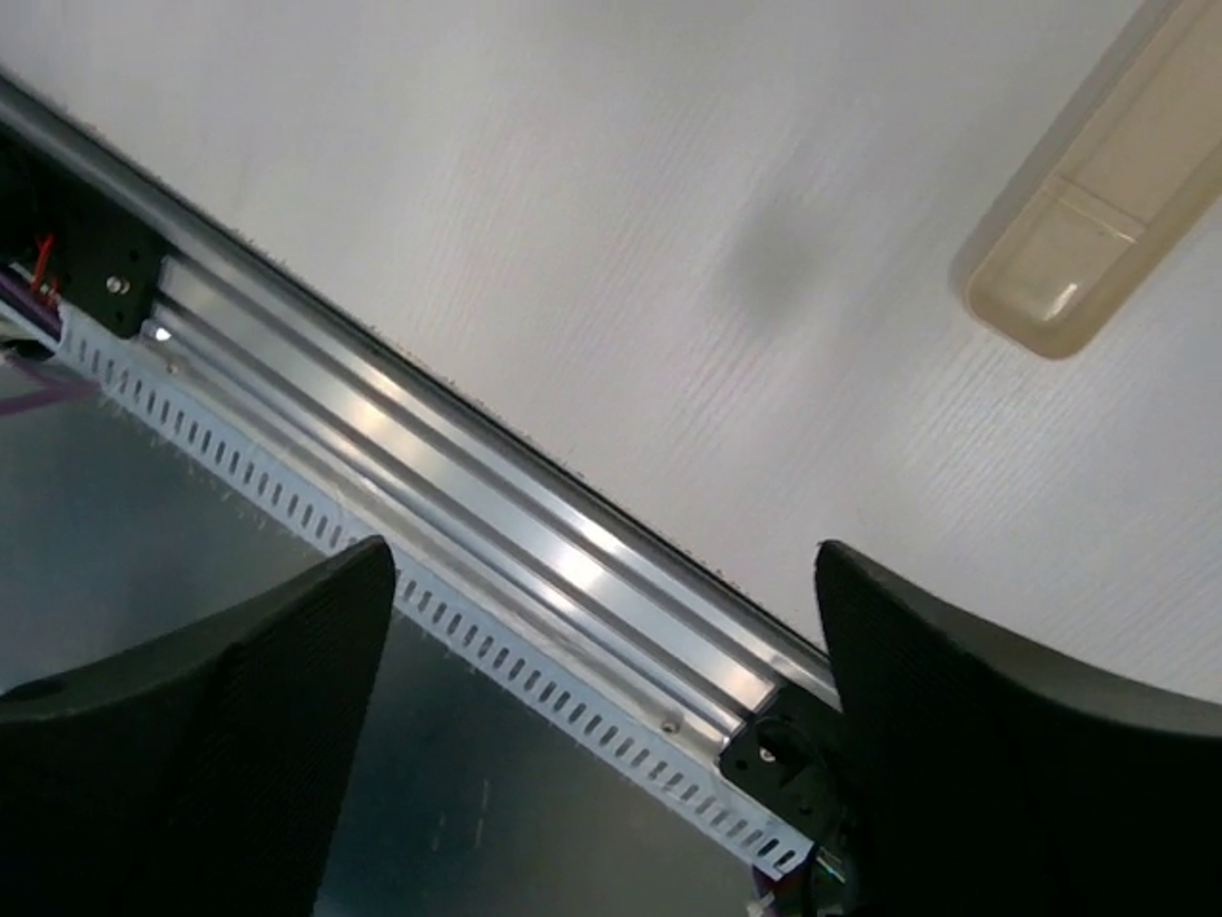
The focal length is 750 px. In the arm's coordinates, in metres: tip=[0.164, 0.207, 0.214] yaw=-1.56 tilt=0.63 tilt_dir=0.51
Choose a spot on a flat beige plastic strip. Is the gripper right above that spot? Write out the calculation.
Flat beige plastic strip: at (1079, 213)
Where the gripper would land: (759, 361)
Offset right in the picture: about 0.113 m
Offset up in the picture: about 0.064 m
Picture right, in the arm's axes = (cos(yaw), sin(yaw)) = (cos(-1.56), sin(-1.56)) = (0.011, -1.000)
Picture up, in the arm's axes = (-sin(yaw), cos(yaw)) = (1.000, 0.011)
Move = offset right * picture right + offset up * picture up = 0.113 * (0.011, -1.000) + 0.064 * (1.000, 0.011) = (0.065, -0.112) m
Target = tip + move = (0.164, 0.207) + (0.065, -0.112) = (0.229, 0.095) m
Length of the move = sqrt(0.065^2 + (-0.112)^2) = 0.129 m
Lined up (within 0.02 m)? 0.129 >= 0.02, so no
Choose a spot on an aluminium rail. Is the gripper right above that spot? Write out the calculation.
Aluminium rail: at (480, 518)
Where the gripper would land: (759, 361)
Offset right in the picture: about -0.143 m
Offset up in the picture: about -0.096 m
Picture right, in the arm's axes = (cos(yaw), sin(yaw)) = (cos(-1.56), sin(-1.56)) = (0.011, -1.000)
Picture up, in the arm's axes = (-sin(yaw), cos(yaw)) = (1.000, 0.011)
Move = offset right * picture right + offset up * picture up = -0.143 * (0.011, -1.000) + (-0.096) * (1.000, 0.011) = (-0.098, 0.142) m
Target = tip + move = (0.164, 0.207) + (-0.098, 0.142) = (0.066, 0.349) m
Length of the move = sqrt((-0.098)^2 + 0.142^2) = 0.173 m
Lined up (within 0.02 m)? 0.173 >= 0.02, so no
